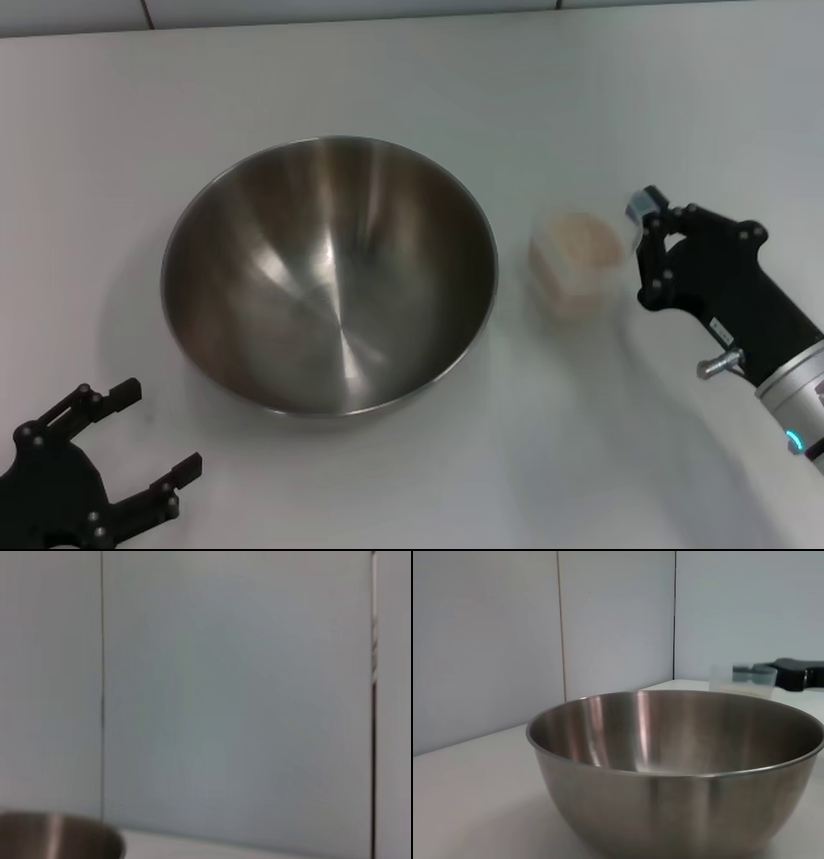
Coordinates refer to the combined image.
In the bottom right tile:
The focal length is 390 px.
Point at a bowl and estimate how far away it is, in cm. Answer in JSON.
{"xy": [676, 769], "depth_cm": 39.8}
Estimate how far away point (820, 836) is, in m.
0.303
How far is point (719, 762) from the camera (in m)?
0.377
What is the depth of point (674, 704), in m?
0.406
